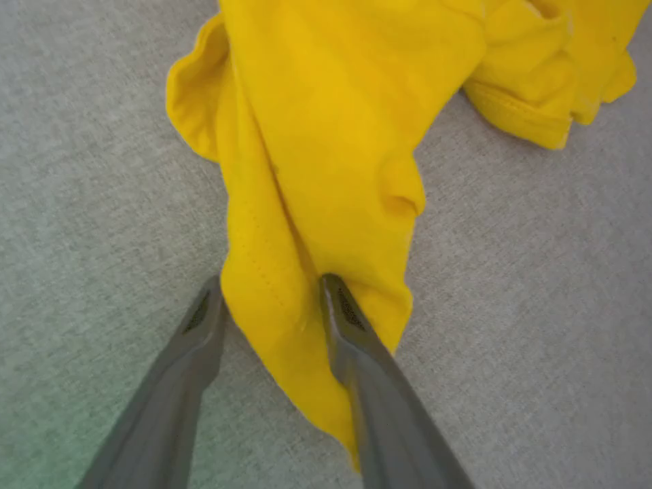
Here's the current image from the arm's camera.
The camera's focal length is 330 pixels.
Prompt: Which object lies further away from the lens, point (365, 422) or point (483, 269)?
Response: Point (483, 269).

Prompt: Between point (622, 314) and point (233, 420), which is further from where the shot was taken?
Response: Point (622, 314).

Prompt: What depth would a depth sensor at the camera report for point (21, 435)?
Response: 70 mm.

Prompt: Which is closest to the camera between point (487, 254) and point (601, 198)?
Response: Point (487, 254).

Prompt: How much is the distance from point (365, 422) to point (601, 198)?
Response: 149 mm.

